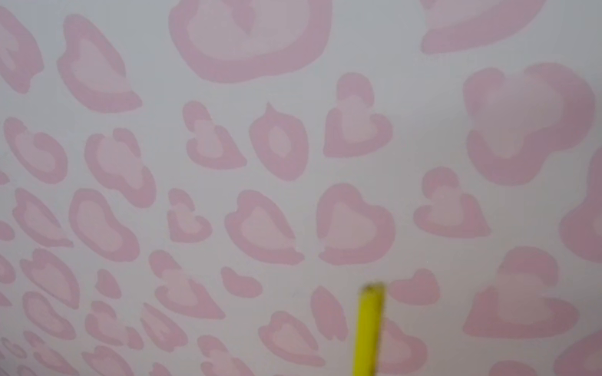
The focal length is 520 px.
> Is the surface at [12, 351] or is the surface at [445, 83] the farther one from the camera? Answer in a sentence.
The surface at [12, 351] is further.
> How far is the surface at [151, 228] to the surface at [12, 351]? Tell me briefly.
Close to 38.4 cm.
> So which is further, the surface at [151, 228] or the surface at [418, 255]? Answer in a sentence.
The surface at [151, 228] is the farther one.
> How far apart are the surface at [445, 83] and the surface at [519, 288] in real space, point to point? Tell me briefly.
Around 13.6 cm, point to point.
